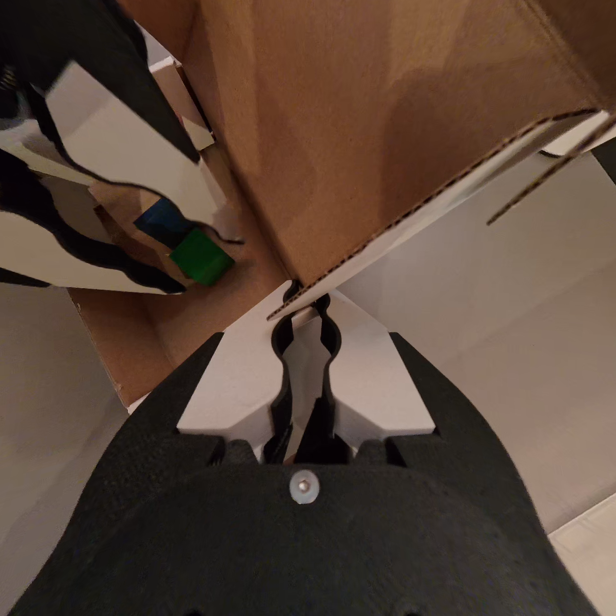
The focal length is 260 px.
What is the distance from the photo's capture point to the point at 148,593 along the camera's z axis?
38 mm

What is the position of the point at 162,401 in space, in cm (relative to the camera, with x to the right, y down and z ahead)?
(-3.9, 2.5, 6.9)

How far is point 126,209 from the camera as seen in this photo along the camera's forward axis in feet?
0.60

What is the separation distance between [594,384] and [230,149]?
0.27 meters

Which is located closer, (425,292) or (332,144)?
(332,144)

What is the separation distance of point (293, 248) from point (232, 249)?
0.248 feet

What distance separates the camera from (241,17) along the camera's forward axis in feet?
0.35

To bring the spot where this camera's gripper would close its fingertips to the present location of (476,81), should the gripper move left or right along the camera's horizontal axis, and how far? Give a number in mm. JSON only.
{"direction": "right", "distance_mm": 44}

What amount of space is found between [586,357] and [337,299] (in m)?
0.18

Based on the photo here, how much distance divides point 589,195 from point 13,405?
426mm

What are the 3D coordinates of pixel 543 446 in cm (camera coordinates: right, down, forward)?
(15.3, 9.0, 16.8)

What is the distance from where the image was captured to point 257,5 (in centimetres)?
10.1

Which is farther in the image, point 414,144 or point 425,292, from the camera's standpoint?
point 425,292

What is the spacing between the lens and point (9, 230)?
0.290ft

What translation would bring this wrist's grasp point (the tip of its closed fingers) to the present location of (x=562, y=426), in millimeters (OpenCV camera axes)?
(165, 92, 16)

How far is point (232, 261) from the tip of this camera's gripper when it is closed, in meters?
0.06

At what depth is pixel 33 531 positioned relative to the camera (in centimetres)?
17.2

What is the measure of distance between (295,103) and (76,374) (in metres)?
0.22

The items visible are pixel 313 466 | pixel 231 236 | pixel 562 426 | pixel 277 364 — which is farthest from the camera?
pixel 562 426

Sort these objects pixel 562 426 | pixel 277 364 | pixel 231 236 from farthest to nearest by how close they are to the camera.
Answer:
pixel 562 426 → pixel 231 236 → pixel 277 364

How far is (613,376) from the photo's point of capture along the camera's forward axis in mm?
170

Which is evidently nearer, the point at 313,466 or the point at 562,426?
the point at 313,466

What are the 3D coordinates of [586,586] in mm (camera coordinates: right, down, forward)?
(171, 170, 158)

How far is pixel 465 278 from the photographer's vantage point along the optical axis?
0.18m

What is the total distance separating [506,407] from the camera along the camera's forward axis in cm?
17.1

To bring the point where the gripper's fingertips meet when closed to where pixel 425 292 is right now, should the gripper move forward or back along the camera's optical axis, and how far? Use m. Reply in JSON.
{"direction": "forward", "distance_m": 0.026}

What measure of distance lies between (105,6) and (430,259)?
0.602ft
